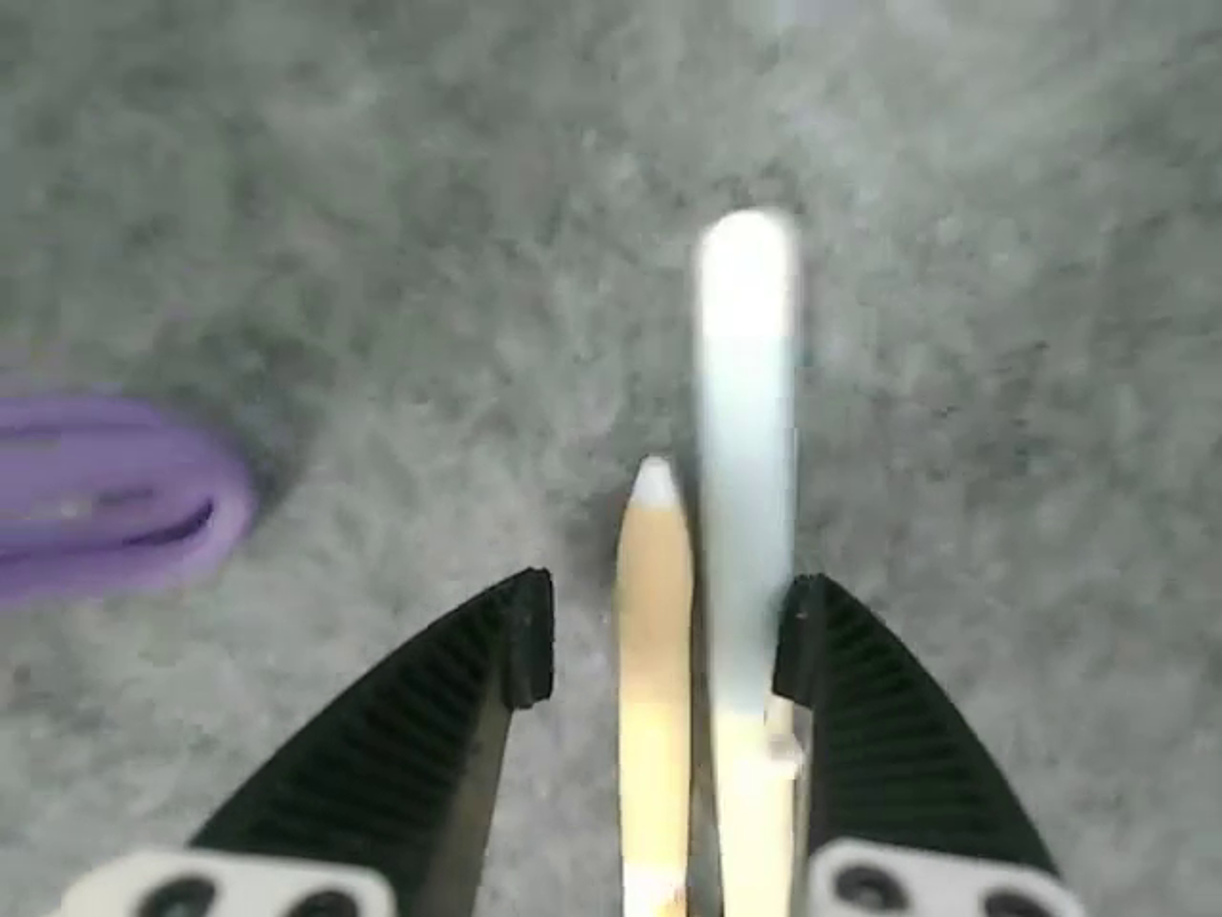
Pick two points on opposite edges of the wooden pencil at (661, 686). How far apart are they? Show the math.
True span ≈ 1.1 cm
Edge pixels: (619, 686), (692, 687)
Apparent span = sqrt((692 - 619)^2 + (687 - 686)^2) = 73 px
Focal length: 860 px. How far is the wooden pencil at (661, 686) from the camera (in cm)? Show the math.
Distance from the camera = focal length * true span / apparent span = 860 * 1.1 / 73 = 13.0 cm
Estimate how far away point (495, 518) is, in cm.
12.7
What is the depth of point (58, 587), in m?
0.115
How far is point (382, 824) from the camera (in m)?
0.083
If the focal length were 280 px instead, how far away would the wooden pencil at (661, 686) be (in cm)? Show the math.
Distance from the camera = focal length * true span / apparent span = 280 * 1.1 / 73 = 4.2 cm
